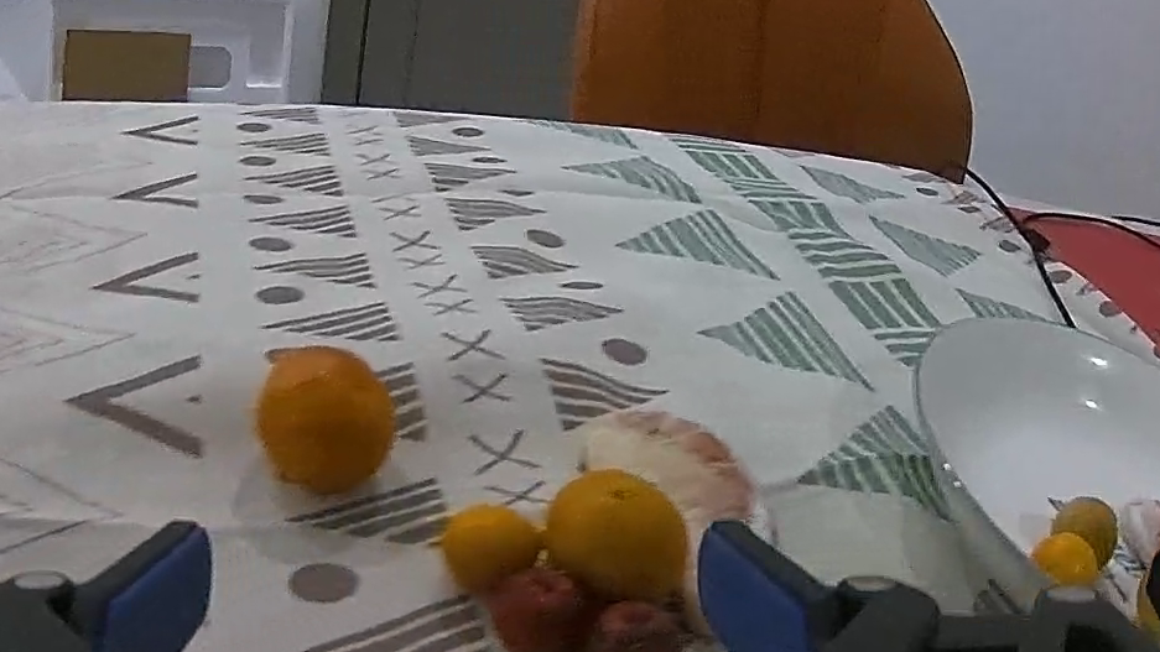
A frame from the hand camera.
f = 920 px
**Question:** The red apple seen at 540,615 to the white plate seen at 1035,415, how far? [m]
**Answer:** approx 0.251 meters

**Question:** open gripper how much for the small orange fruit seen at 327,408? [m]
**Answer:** I'd put it at 0.040 meters.

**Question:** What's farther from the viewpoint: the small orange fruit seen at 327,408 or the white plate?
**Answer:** The white plate lies farther out.

